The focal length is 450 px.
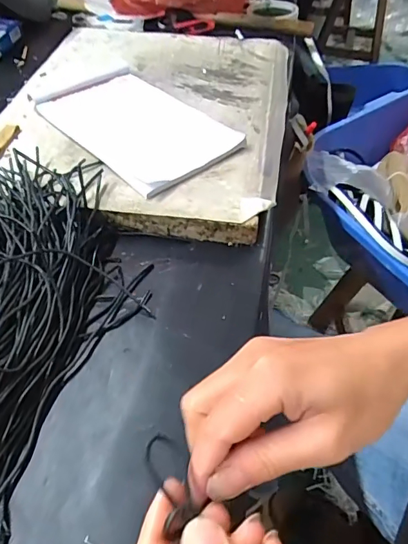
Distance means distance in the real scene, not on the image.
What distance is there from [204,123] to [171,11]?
35.5cm

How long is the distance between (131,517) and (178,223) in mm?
232

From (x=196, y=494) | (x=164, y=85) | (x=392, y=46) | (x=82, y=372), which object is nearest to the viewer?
(x=196, y=494)

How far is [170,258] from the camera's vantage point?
1.269ft

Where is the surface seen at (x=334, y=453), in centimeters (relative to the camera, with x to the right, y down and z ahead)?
(5.9, 8.2, 20.5)

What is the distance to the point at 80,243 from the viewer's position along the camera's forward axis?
0.37 meters

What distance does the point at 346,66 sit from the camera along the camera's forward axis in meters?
1.91

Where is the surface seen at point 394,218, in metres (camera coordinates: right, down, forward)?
(0.263, -0.073, 0.636)

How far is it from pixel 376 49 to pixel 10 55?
5.002 ft

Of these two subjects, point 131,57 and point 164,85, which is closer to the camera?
point 164,85

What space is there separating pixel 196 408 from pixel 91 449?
0.10 metres

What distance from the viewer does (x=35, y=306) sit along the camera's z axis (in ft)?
1.06

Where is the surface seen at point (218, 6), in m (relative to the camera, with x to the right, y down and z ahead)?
(0.023, -0.434, 0.743)

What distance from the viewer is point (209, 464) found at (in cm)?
20.6

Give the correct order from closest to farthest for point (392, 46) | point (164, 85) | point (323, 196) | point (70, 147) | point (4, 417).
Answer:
point (4, 417)
point (70, 147)
point (164, 85)
point (323, 196)
point (392, 46)

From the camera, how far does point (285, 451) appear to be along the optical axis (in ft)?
0.68

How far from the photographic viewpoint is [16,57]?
65.5 centimetres

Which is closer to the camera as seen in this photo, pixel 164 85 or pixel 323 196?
pixel 164 85

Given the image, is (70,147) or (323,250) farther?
(323,250)

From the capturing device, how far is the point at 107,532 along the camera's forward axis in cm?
24.7

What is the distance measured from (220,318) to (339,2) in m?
2.43

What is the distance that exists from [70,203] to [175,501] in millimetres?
260

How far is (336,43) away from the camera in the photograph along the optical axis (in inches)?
83.08
